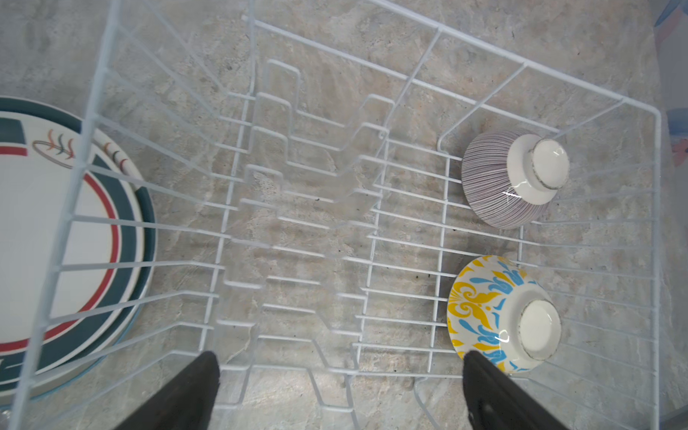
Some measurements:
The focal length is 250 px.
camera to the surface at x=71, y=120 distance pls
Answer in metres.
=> Close to 0.193m.
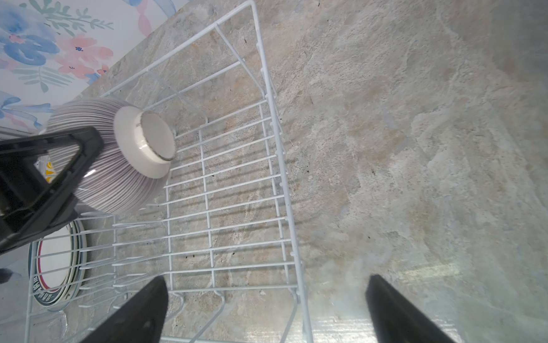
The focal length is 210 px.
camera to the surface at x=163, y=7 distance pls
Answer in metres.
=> Close to 0.432m.
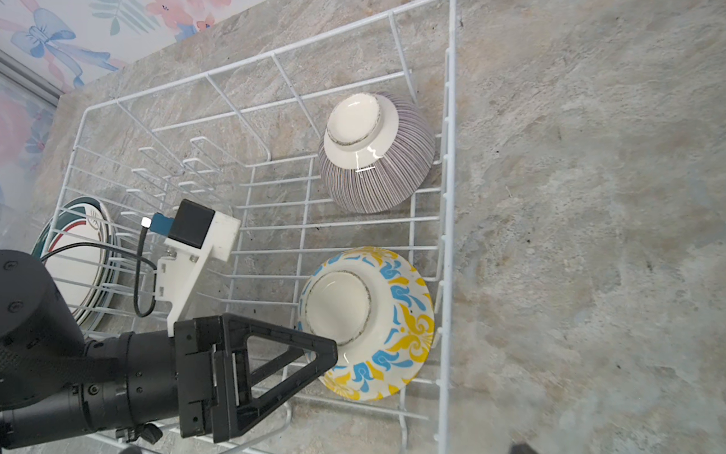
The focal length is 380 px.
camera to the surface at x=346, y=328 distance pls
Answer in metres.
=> Close to 0.260m.
